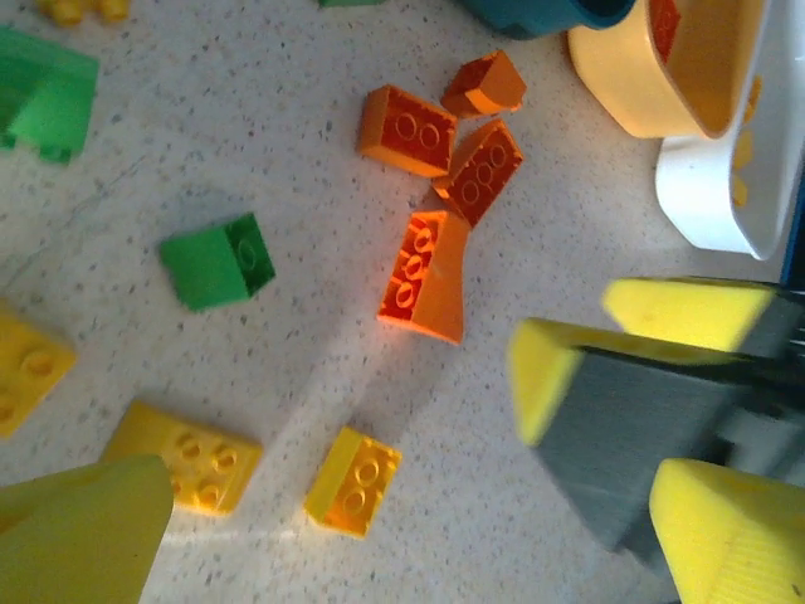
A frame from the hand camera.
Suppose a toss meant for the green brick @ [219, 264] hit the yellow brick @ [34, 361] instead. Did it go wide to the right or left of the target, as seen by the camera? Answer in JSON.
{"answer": "left"}
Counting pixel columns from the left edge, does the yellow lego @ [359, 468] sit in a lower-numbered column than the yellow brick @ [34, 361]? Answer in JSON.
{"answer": "no"}
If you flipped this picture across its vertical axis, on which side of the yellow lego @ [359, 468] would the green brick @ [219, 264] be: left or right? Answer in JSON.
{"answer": "right"}
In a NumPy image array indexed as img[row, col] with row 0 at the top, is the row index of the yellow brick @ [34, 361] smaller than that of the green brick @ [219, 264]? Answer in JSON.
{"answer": "no"}
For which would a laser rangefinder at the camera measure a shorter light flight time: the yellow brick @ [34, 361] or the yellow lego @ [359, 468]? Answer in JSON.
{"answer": "the yellow brick"}
